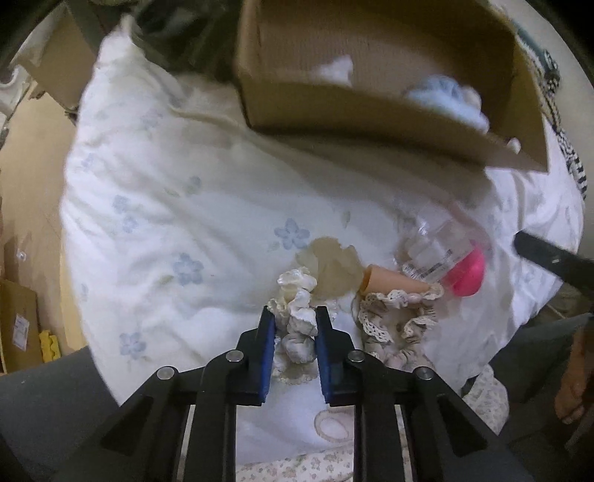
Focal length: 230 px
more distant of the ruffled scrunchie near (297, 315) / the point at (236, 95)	point at (236, 95)
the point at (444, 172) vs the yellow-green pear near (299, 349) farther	not in the image
